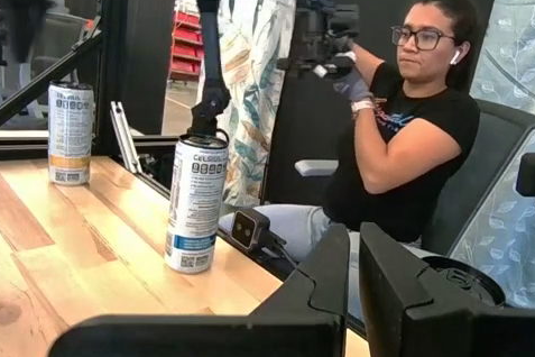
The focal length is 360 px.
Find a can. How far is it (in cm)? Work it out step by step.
Position in the image: (72, 104)
Edges: (71, 82), (71, 184)
Apparent span = 184 - 82 = 102 px
Real span ~ 15.9 cm
Depth = focal length * real span / apparent span = 360 * 15.9 / 102 = 56.1 cm
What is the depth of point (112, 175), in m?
0.647
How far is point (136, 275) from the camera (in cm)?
40.9
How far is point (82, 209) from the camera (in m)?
0.517
